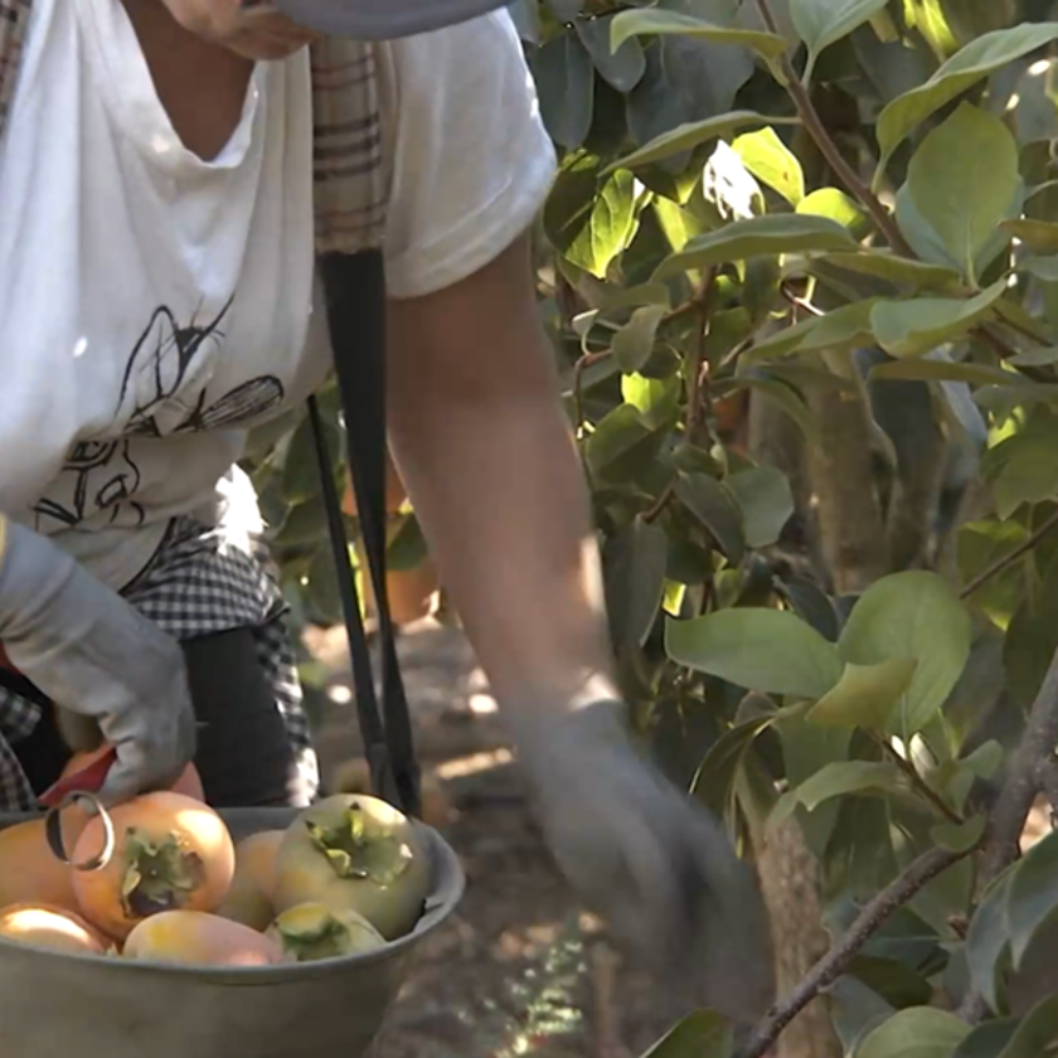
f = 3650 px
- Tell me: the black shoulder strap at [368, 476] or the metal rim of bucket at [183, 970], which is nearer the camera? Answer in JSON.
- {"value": "metal rim of bucket"}
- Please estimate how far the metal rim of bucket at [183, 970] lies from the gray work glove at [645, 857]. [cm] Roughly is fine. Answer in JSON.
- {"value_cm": 33}
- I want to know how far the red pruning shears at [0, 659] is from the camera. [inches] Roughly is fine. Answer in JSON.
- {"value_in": 78}
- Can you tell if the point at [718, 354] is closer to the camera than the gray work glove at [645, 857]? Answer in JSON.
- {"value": false}
